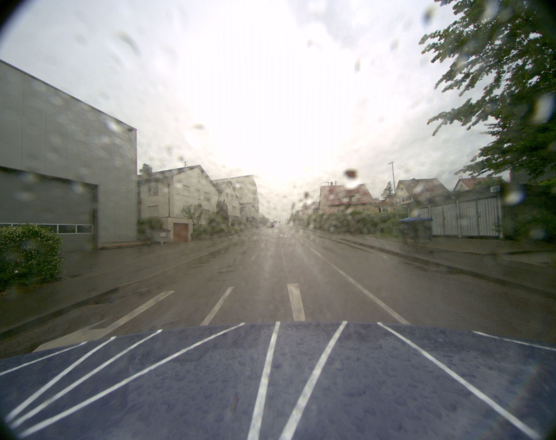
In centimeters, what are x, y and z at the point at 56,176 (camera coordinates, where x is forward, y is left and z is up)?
(1305, 1456, 285)

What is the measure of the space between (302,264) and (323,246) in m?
5.03

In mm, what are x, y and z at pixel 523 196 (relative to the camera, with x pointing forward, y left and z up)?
(7960, -9920, 919)

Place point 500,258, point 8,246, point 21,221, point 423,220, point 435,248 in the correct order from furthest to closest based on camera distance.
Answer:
point 21,221, point 423,220, point 435,248, point 500,258, point 8,246

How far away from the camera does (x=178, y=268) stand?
322 inches

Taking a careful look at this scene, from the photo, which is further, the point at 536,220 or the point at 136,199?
the point at 136,199

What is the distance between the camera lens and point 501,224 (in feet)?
25.9

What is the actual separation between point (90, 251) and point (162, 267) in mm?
11378

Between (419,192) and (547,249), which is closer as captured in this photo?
(547,249)

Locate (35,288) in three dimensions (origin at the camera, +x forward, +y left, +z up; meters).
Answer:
(5.23, 6.42, -1.82)

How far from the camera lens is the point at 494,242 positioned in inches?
334

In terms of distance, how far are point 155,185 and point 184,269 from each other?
2241 cm

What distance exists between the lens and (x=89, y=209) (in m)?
15.0

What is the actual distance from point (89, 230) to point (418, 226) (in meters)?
24.2

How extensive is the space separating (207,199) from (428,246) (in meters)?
29.4

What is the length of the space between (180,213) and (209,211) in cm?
356

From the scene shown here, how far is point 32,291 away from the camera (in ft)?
16.8

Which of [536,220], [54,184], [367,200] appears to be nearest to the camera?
[536,220]

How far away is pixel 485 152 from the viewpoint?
6014 millimetres

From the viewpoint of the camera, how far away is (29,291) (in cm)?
511

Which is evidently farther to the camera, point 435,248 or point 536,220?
point 435,248

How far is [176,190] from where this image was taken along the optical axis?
2518cm

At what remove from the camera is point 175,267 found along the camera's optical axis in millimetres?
8359
